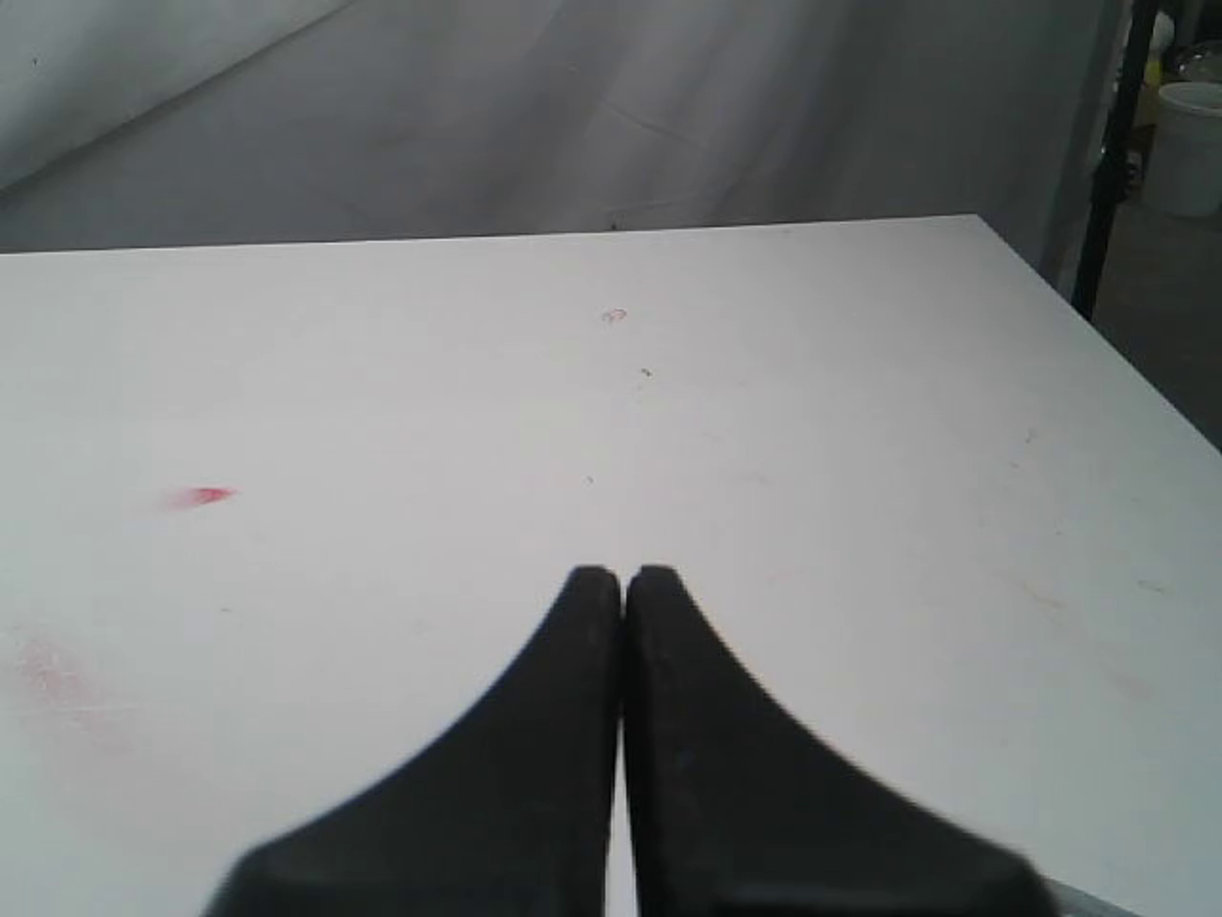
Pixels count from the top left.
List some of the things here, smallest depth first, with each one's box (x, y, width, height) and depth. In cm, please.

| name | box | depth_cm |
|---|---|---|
| gray curtain | [0, 0, 1123, 269] | 90.9 |
| black metal pole | [1073, 0, 86, 321] | 92.4 |
| white plastic bucket | [1144, 82, 78, 136] | 245.0 |

